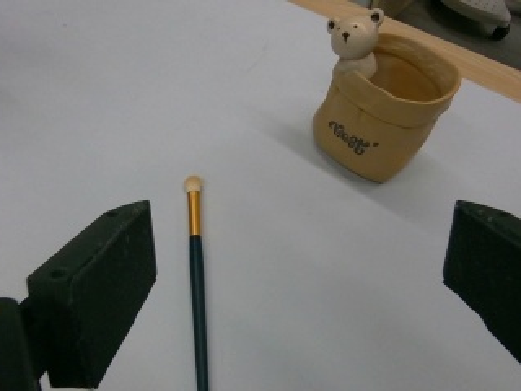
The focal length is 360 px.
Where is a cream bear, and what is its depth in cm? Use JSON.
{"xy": [354, 30], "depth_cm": 20.1}
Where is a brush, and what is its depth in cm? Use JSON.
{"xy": [192, 183], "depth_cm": 24.7}
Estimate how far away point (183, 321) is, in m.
0.197
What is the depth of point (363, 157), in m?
0.244
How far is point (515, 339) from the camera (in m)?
0.076
